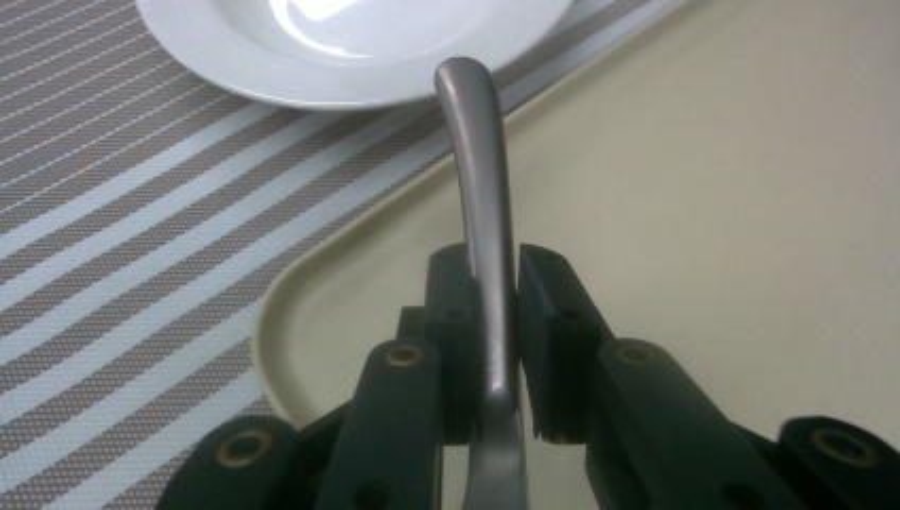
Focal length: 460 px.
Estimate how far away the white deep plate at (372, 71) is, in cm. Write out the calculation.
Physical size ≈ 14.1 cm
Edge pixels: (172, 54), (521, 54)
Apparent size = 521 - 172 = 349 px
Distance = focal length * physical size / apparent size = 460 * 14.1 / 349 = 18.6 cm
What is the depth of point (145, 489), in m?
0.155
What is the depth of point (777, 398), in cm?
16.3
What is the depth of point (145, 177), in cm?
20.3
